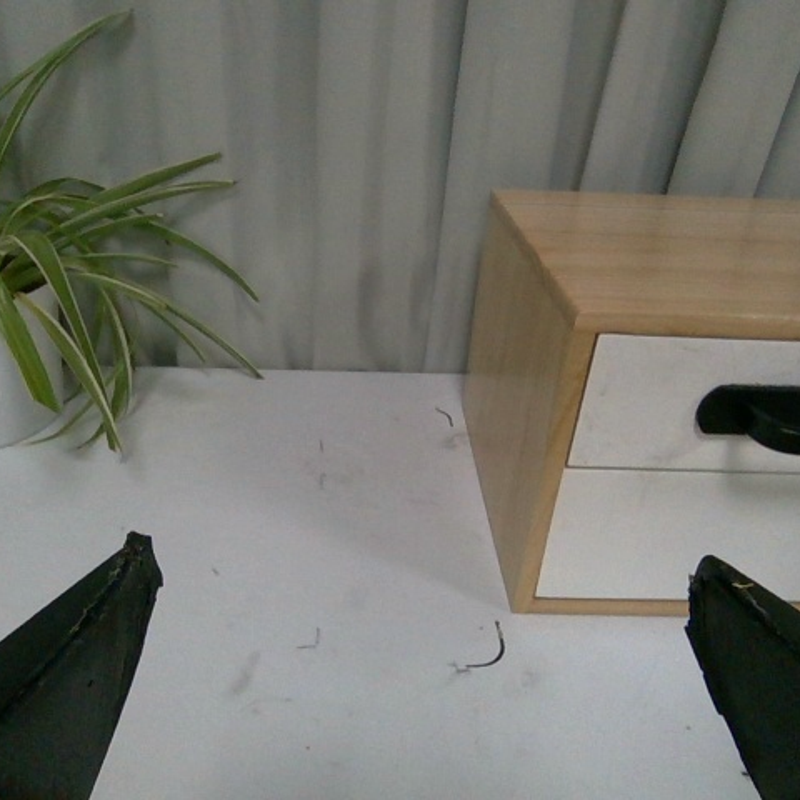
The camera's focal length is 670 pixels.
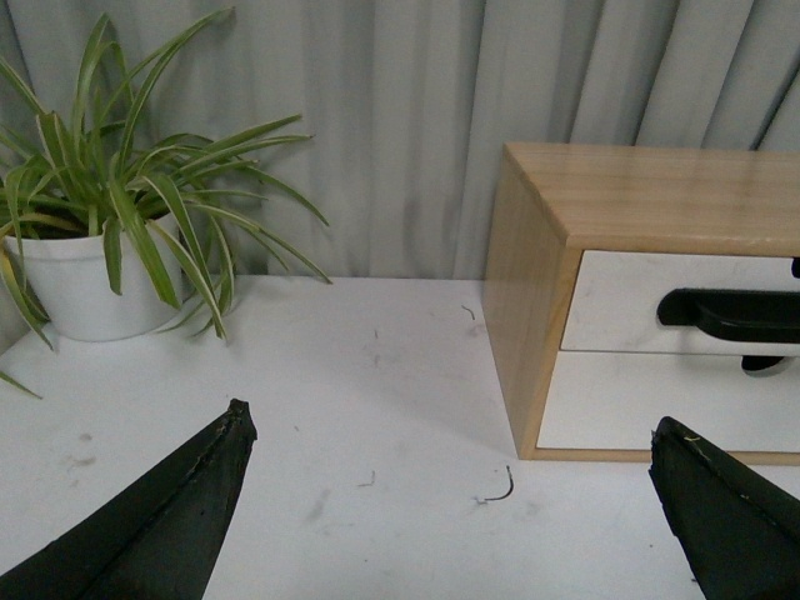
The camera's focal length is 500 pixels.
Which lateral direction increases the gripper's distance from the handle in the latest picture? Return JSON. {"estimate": "left"}
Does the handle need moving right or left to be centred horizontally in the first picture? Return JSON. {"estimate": "left"}
